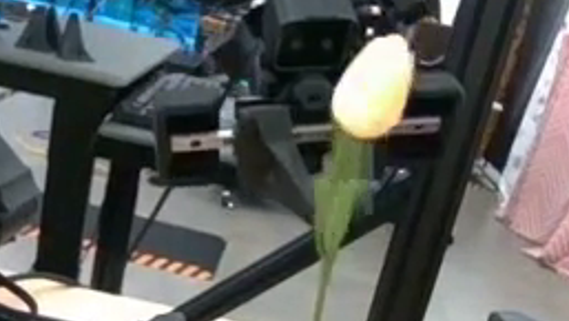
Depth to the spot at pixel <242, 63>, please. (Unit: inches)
19.1 in

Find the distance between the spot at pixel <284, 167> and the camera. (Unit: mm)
406 mm

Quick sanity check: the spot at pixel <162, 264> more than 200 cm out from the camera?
yep

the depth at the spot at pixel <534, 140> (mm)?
4270 mm

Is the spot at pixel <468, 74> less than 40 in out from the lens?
yep

